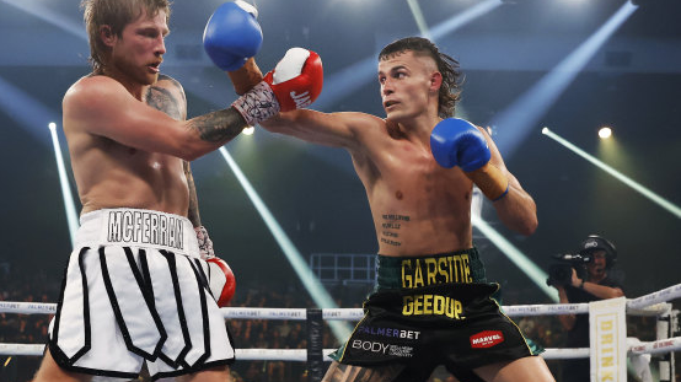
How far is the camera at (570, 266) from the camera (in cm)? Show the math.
Endpoints: (548, 273), (587, 273)
Real span ≈ 23.5 cm
Span in the image = 587 - 548 = 39 px
Focal length ≈ 740 px
Depth = focal length * real span / span in the image = 740 * 23.5 / 39 = 445.9 cm
